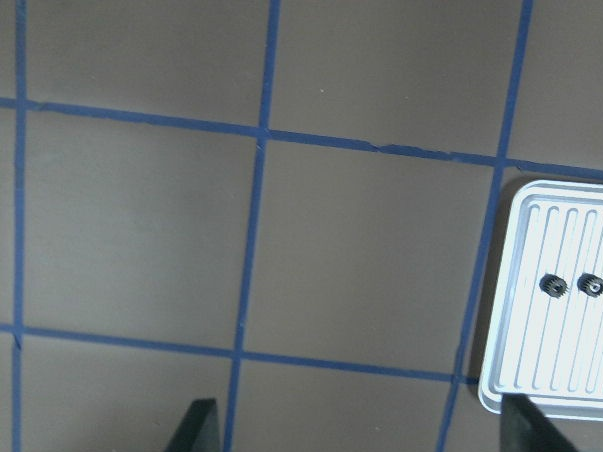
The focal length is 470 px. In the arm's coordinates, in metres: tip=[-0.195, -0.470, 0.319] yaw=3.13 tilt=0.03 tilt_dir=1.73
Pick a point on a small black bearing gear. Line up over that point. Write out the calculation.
Small black bearing gear: at (552, 284)
Where the gripper would land: (333, 253)
Offset right in the image ≈ 0.223 m
Offset up in the image ≈ -0.036 m
Image right, in the arm's axes = (cos(yaw), sin(yaw)) = (cos(3.13), sin(3.13)) = (-1.000, 0.012)
Image up, in the arm's axes = (-sin(yaw), cos(yaw)) = (-0.012, -1.000)
Move = offset right · image right + offset up · image up = 0.223 · (-1.000, 0.012) + (-0.036) · (-0.012, -1.000) = (-0.223, 0.039) m
Target = tip + move = (-0.195, -0.470) + (-0.223, 0.039) = (-0.418, -0.431) m
Distance to move = √((-0.223)² + 0.039²) = 0.226 m
Already lined up (within 0.02 m)? 0.226 ≥ 0.02, so no
